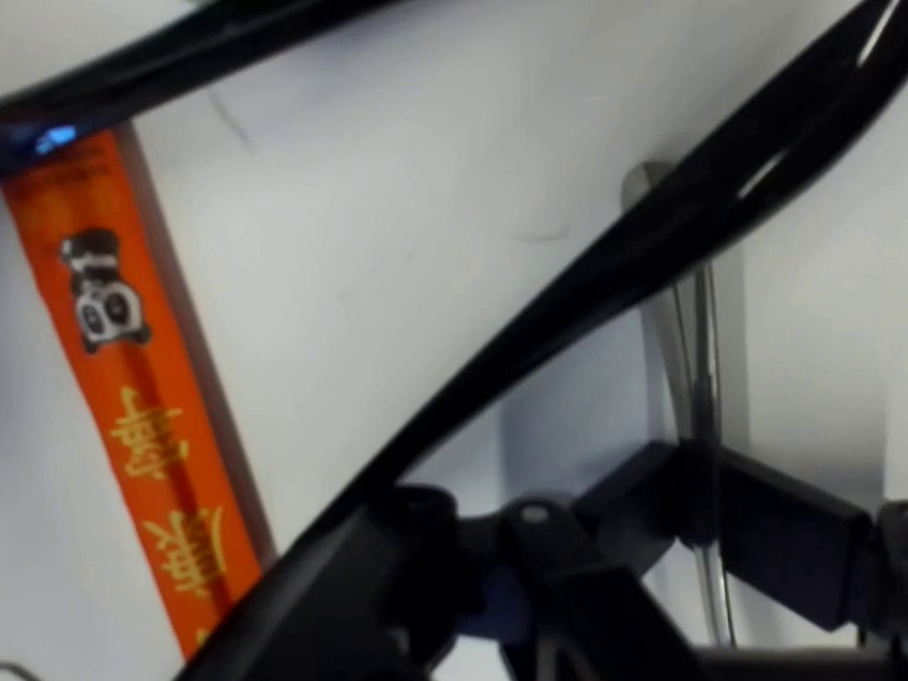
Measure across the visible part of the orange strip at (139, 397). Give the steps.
Real span ≈ 2.3 cm
Edge pixels: (93, 414), (195, 377)
Span in the image = √((195 − 93)² + (414 − 377)²) = 109 px
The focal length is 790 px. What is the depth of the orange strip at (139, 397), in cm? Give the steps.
Depth = focal length × real span ÷ span in the image = 790 × 2.3 ÷ 109 = 16.7 cm
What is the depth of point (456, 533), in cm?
12.3
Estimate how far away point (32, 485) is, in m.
0.17
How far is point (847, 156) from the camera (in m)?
0.15
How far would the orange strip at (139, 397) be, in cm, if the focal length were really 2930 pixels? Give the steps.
Depth = focal length × real span ÷ span in the image = 2930 × 2.3 ÷ 109 = 61.8 cm
